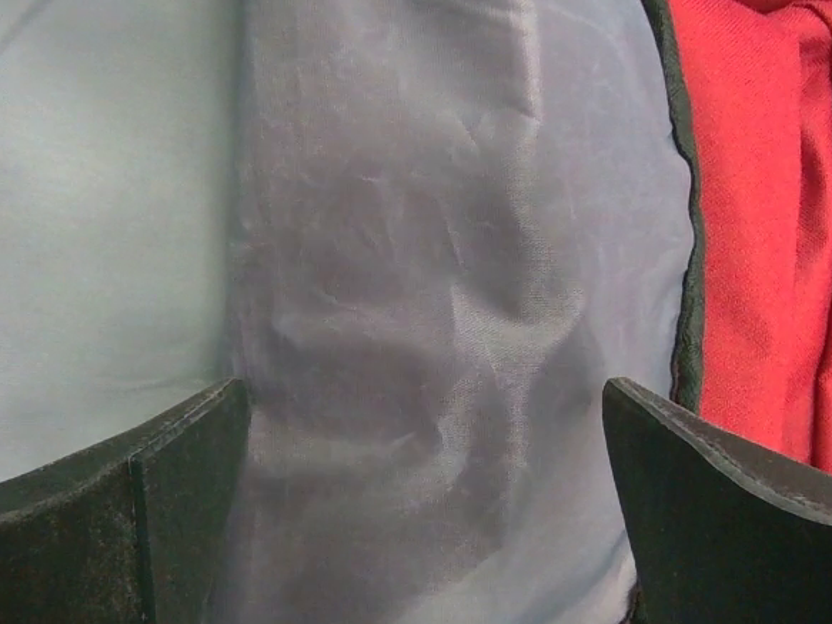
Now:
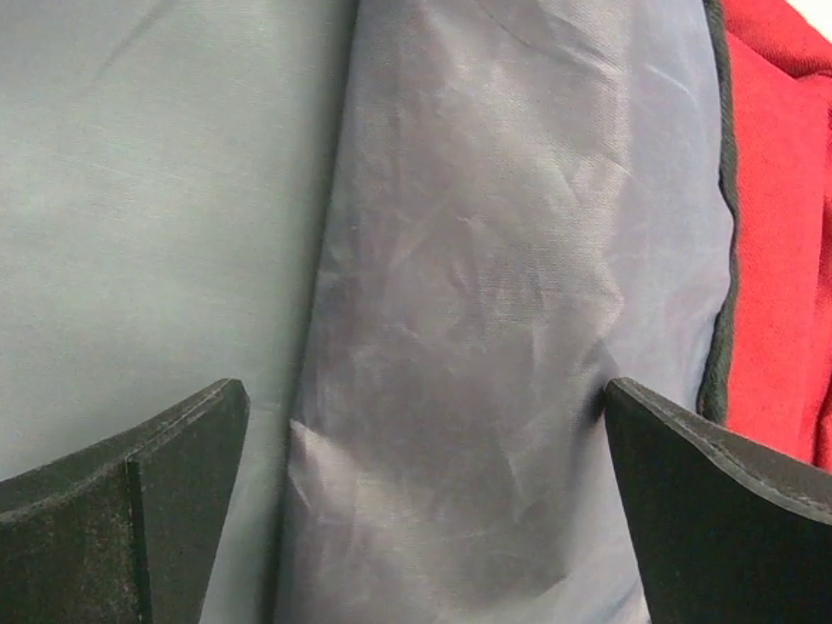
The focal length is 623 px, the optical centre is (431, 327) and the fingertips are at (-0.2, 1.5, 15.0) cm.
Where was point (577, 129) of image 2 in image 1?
[477, 79]
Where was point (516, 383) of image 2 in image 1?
[442, 348]
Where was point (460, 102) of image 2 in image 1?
[358, 61]
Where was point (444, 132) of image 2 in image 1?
[344, 92]
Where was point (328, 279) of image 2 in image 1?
[241, 249]
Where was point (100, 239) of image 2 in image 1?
[9, 224]
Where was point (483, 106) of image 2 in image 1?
[381, 64]
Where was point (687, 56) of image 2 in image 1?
out of view
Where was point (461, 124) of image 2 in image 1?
[361, 84]
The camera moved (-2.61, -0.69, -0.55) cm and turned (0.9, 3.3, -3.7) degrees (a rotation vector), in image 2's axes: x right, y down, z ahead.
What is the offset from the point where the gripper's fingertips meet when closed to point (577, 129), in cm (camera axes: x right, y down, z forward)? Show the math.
Match in image 1: (477, 79)
Lens distortion: small
Without the rotation = (477, 79) rotated by (-0.9, -3.3, 3.7) degrees = (456, 93)
Shift in x = 456 - 577 = -121 px
Pixels from centre = 456 - 431 = 25 px
Depth = (focal length * move right - pixels from centre * move ahead) / shift = (623 * (-2.61) - 25 * (-0.55)) / (-121) = (-1626.03 - (-13.75)) / (-121) = -1612.28 / (-121) = 13.3 cm
Right of the camera = (x - centre x) * depth / focal length = (577 - 431) * 13.3 / 623 = 3.1 cm
Down from the camera = (y - centre y) * depth / focal length = (129 - 327) * 13.3 / 623 = -4.2 cm
Offset = (right, down, depth) - fingertips = (3.1, -4.2, 13.3) - (-0.2, 1.5, 15.0) = (3.3, -5.7, -1.7) cm
Between the fingers? no
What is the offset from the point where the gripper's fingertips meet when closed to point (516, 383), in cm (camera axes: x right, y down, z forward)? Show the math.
Match in image 1: (442, 348)
Lens distortion: small
Without the rotation = (442, 348) rotated by (-0.9, -3.3, 3.7) degrees = (404, 357)
Shift in x = 404 - 516 = -112 px
Pixels from centre = 404 - 431 = -27 px
Depth = (focal length * move right - pixels from centre * move ahead) / shift = (623 * (-2.61) - (-27) * (-0.55)) / (-112) = (-1626.03 - 14.85) / (-112) = -1640.88 / (-112) = 14.7 cm
Right of the camera = (x - centre x) * depth / focal length = (516 - 431) * 14.7 / 623 = 2.0 cm
Down from the camera = (y - centre y) * depth / focal length = (383 - 327) * 14.7 / 623 = 1.3 cm
Offset = (right, down, depth) - fingertips = (2.0, 1.3, 14.7) - (-0.2, 1.5, 15.0) = (2.2, -0.2, -0.3) cm
Between the fingers? maybe
